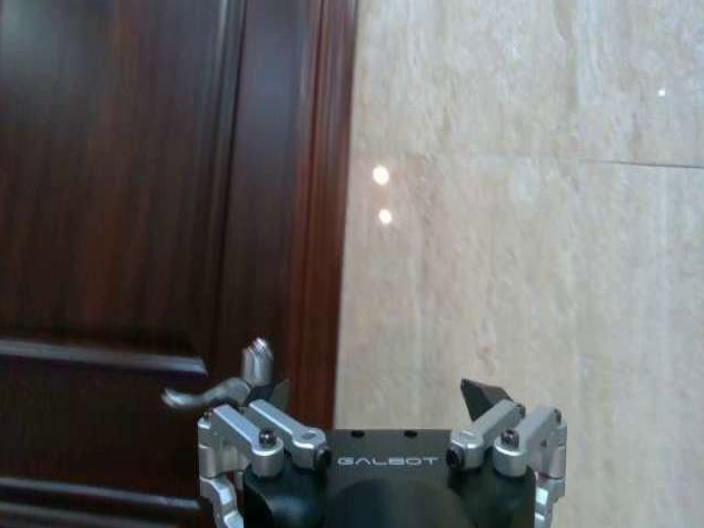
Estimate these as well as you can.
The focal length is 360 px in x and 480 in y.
Give me the depth of the surface at (86, 233). Report lengths in millimetres. 555 millimetres.
how far away is the surface at (496, 129) from the camera in this shot
Report lengths in millimetres. 425 millimetres.
Is the surface at (301, 178) less than 200 millimetres from the camera? Answer yes or no. No.
